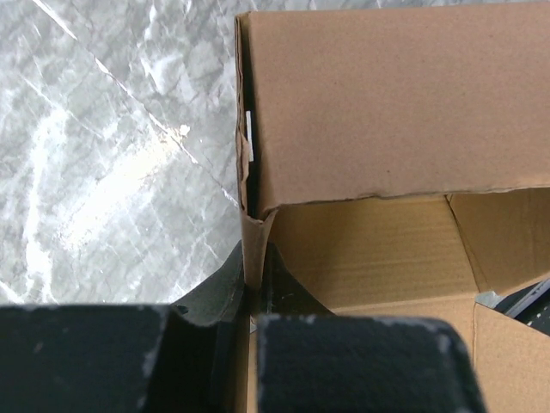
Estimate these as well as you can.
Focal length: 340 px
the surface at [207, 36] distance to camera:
19.4 cm
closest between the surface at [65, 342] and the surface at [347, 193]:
the surface at [65, 342]
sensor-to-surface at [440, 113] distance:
7.1 cm
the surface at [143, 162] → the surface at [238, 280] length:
13.7 cm
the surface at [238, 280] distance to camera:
9.7 cm
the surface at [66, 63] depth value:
18.7 cm
